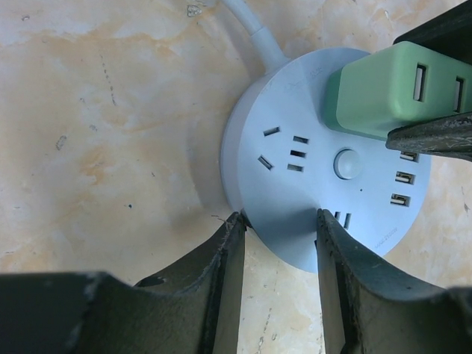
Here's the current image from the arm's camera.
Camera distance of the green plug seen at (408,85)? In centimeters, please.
The green plug seen at (408,85) sits about 10 cm away.
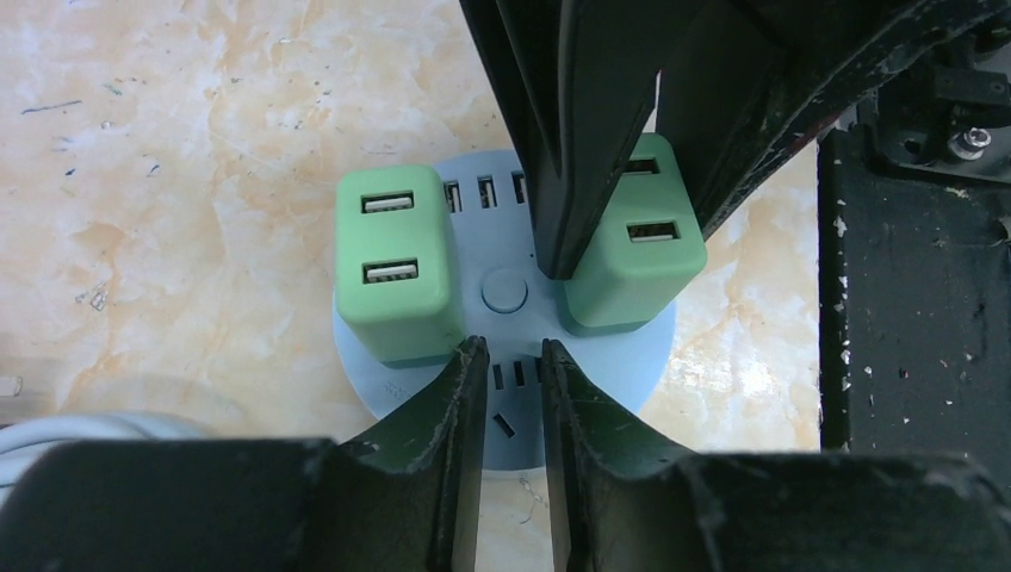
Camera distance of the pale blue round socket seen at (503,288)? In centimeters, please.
The pale blue round socket seen at (503,288) sits about 16 cm away.
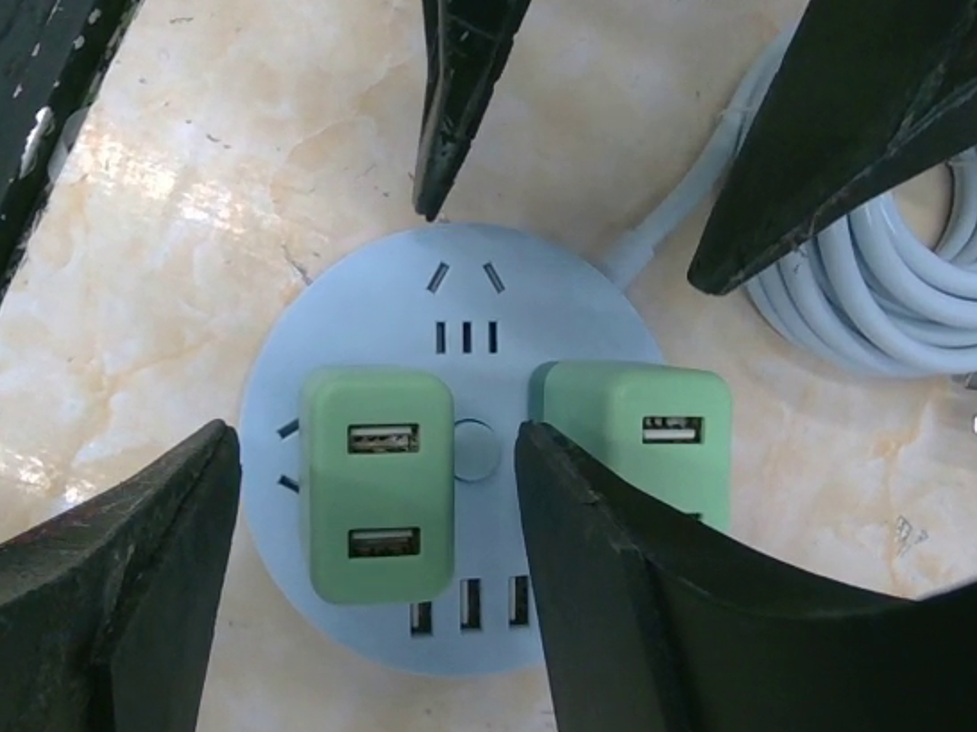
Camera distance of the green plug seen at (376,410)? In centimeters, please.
The green plug seen at (376,410) sits about 13 cm away.
